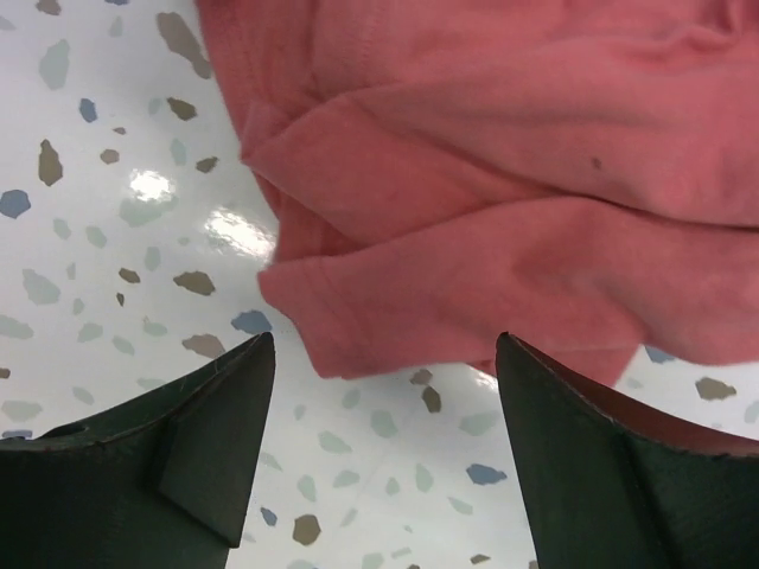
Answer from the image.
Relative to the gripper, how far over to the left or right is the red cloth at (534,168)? Right: 51 millimetres
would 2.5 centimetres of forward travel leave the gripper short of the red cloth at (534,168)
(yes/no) Yes
